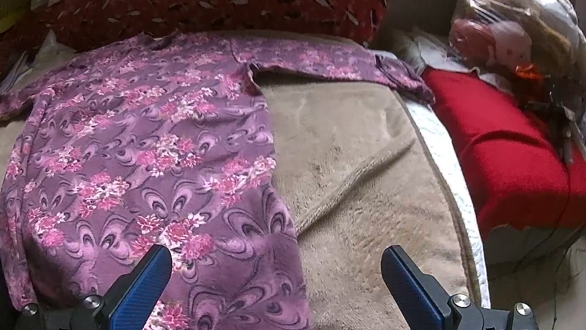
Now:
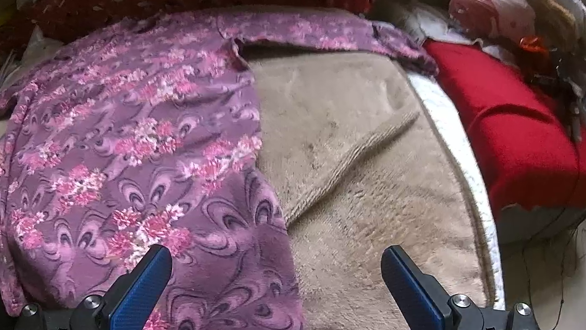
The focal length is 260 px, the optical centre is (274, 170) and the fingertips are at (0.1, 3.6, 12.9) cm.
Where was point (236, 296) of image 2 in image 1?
[251, 295]
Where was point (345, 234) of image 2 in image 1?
[347, 245]
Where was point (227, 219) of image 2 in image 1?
[246, 227]
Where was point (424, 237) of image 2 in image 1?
[415, 249]
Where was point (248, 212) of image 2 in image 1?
[265, 222]
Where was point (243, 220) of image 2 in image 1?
[259, 228]
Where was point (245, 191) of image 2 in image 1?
[262, 204]
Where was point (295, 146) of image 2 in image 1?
[304, 167]
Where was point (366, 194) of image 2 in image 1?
[365, 210]
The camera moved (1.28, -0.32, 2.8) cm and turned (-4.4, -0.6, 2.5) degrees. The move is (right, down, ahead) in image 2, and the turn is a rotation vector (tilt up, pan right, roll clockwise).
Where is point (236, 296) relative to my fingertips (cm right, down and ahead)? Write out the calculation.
In image 1: (251, 295)
Lens distortion: noticeable, but triangulation still works here
With the camera's turn undone = (251, 295) rotated by (4.4, 0.6, -2.5) degrees = (259, 272)
Disparity in y = 272 - 296 = -24 px
Pixels from centre = 272 - 170 = 102 px
Depth = (focal length * move down - pixels from centre * move ahead) / disparity = (260 * (-0.32) - 102 * 2.8) / (-24) = (-83.2 - 285.6) / (-24) = -368.8 / (-24) = 15.4 cm
Right of the camera ≈ -2.5 cm
Down from the camera ≈ 8.2 cm
Offset = (right, down, depth) - fingertips = (-2.5, 8.2, 15.4) - (0.1, 3.6, 12.9) = (-2.6, 4.6, 2.5) cm
Between the fingers? no
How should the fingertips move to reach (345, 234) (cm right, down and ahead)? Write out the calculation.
In image 1: (347, 245)
Lens distortion: small
With the camera's turn undone = (347, 245) rotated by (4.4, 0.6, -2.5) degrees = (351, 221)
Disparity in y = 221 - 234 = -13 px
Pixels from centre = 221 - 170 = 51 px
Depth = (focal length * move down - pixels from centre * move ahead) / disparity = (260 * (-0.32) - 51 * 2.8) / (-13) = (-83.2 - 142.8) / (-13) = -226 / (-13) = 17.4 cm
Right of the camera ≈ 5.0 cm
Down from the camera ≈ 4.5 cm
Offset = (right, down, depth) - fingertips = (5.0, 4.5, 17.4) - (0.1, 3.6, 12.9) = (4.9, 0.9, 4.5) cm
Between the fingers? no
